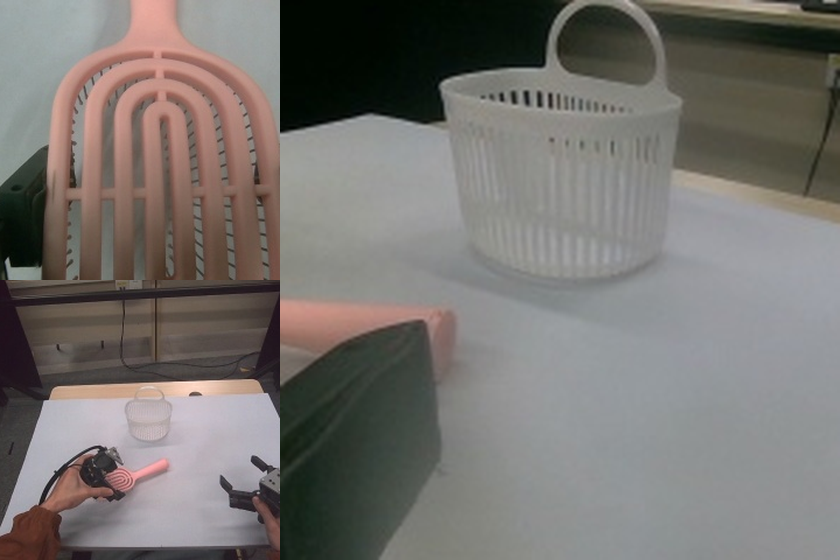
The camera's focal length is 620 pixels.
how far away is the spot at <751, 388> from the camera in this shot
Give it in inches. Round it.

Roughly 10 in from the viewpoint.

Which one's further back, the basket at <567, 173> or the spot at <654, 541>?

The basket at <567, 173> is farther.

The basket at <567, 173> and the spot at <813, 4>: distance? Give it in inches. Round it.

Looks like 61 in.

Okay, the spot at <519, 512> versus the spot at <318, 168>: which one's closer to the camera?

The spot at <519, 512> sits closer.

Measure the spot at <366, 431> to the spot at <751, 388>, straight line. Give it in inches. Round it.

About 8 in apart.

